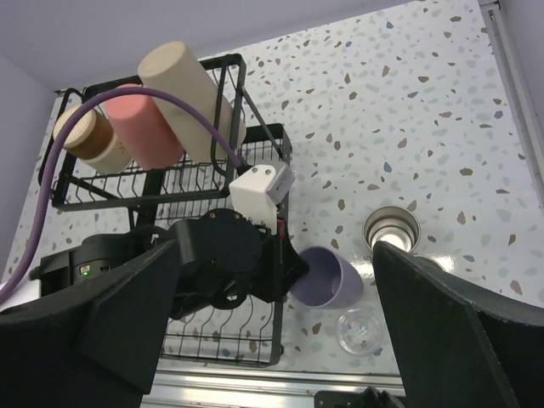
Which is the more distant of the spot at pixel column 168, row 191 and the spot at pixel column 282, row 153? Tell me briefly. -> The spot at pixel column 168, row 191.
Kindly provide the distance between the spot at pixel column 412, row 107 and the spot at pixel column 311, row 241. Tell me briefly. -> Close to 30.8 centimetres.
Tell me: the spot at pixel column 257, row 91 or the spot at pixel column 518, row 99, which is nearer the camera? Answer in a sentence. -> The spot at pixel column 518, row 99 is closer to the camera.
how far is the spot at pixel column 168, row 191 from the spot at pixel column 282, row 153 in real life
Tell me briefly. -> Close to 27.9 centimetres.
